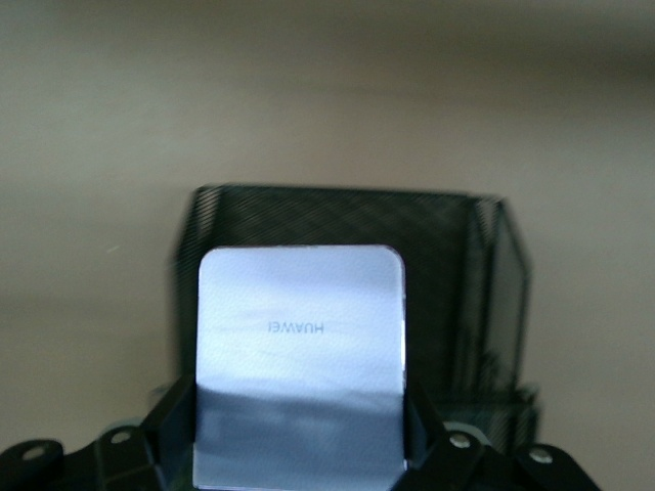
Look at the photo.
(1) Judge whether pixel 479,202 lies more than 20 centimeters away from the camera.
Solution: Yes.
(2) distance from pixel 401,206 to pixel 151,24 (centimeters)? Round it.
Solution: 28
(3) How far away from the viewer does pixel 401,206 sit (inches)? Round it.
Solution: 15
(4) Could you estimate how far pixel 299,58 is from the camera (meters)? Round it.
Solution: 0.36
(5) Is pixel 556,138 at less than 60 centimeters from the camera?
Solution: Yes.
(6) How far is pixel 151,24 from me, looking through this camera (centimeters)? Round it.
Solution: 35
